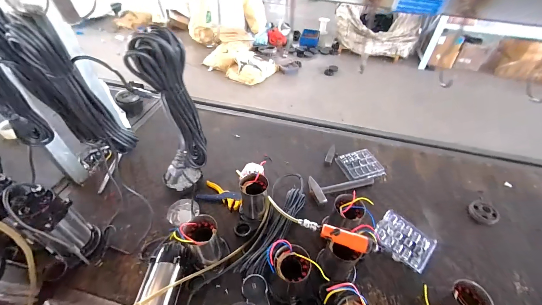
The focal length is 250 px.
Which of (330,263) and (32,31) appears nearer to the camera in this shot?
(32,31)

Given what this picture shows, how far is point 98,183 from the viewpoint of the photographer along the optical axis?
0.96m

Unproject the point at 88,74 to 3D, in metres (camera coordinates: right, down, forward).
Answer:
(-0.684, -0.293, 0.937)

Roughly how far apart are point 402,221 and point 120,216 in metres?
1.03

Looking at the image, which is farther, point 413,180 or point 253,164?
point 413,180

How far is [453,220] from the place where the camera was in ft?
3.04

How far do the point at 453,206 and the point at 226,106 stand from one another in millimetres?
1134

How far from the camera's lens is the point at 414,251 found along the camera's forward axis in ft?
2.64

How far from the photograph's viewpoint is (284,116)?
1.36m

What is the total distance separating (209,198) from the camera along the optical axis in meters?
0.92

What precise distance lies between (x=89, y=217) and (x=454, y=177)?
1449mm

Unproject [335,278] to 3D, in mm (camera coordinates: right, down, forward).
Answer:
(183, 358, 705)

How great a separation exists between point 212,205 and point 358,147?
2.456ft

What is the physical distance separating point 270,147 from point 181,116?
72.3cm

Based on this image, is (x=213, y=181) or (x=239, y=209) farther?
(x=213, y=181)

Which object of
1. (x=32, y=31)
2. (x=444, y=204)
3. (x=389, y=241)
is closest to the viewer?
(x=32, y=31)

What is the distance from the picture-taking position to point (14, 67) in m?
0.51

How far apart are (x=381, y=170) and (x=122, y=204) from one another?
1049 millimetres

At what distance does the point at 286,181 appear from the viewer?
3.196 ft

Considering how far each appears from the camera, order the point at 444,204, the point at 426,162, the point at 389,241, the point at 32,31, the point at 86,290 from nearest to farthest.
1. the point at 32,31
2. the point at 86,290
3. the point at 389,241
4. the point at 444,204
5. the point at 426,162

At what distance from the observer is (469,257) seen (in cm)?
85.3

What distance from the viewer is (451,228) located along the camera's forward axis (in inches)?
36.44

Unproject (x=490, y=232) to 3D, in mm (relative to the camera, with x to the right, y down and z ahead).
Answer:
(809, 296, 900)
